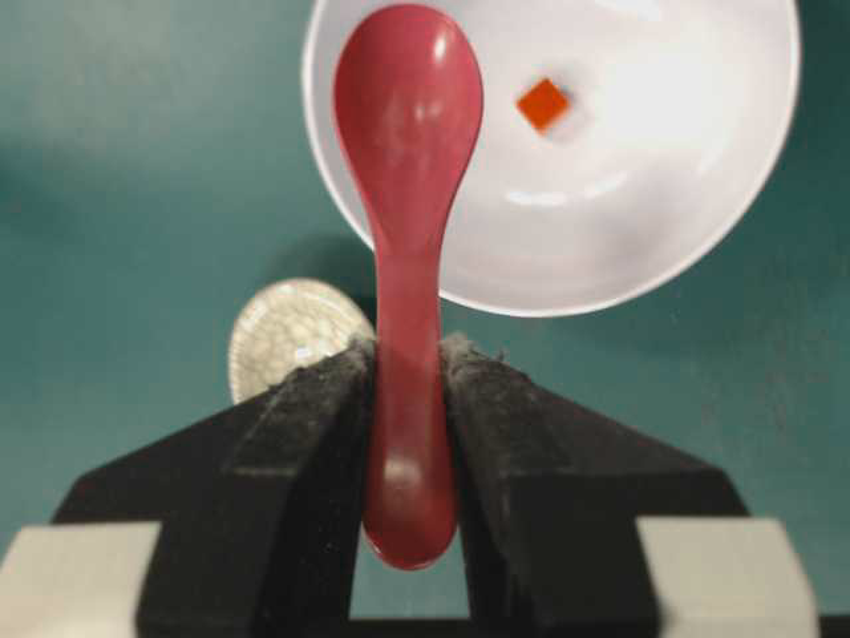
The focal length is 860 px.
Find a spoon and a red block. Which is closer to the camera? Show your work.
Spoon: pixel (405, 200), depth ≈ 16.6 cm
Red block: pixel (543, 101), depth ≈ 31.3 cm
Depths: 16.6 < 31.3
Closer: spoon
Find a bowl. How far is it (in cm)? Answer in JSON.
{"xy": [691, 226], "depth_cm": 27.4}
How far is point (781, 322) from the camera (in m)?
0.32
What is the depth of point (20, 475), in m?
0.40
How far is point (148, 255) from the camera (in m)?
0.38
